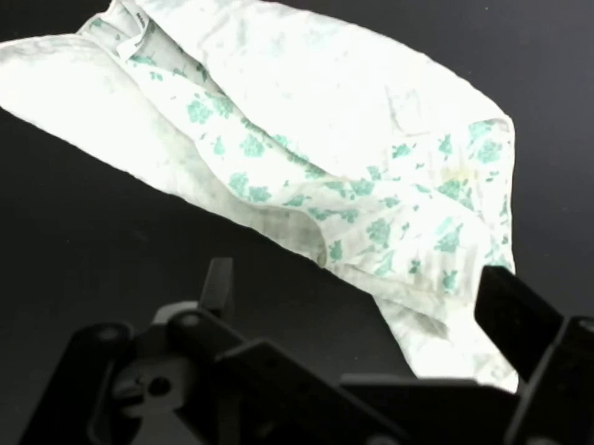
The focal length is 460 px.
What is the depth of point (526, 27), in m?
0.239
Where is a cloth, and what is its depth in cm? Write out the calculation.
Location: (273, 113)
Edges: (238, 223), (363, 28)
Apparent span = √((363 - 238)² + (223 - 28)²) = 232 px
Physical span ≈ 13.0 cm
Depth = focal length · physical span / apparent span = 460 · 13.0 / 232 = 25.8 cm
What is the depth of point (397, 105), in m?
0.249
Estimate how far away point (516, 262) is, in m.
0.281
